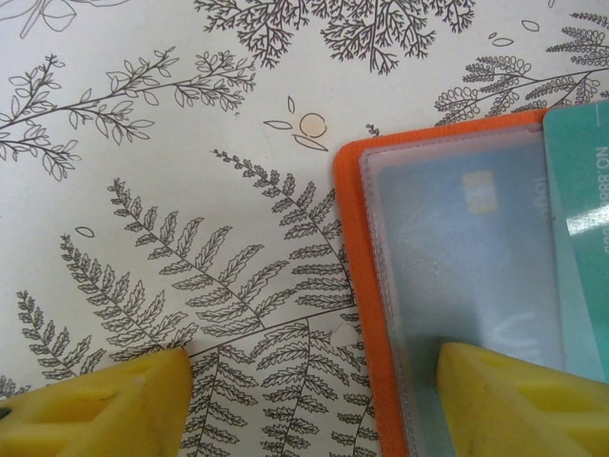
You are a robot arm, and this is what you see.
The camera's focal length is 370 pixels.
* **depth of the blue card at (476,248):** 0.10 metres
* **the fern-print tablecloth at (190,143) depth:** 0.10 metres
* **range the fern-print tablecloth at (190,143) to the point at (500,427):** 0.10 metres
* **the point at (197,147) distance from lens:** 0.10 metres
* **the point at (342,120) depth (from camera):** 0.10 metres
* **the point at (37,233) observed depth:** 0.10 metres
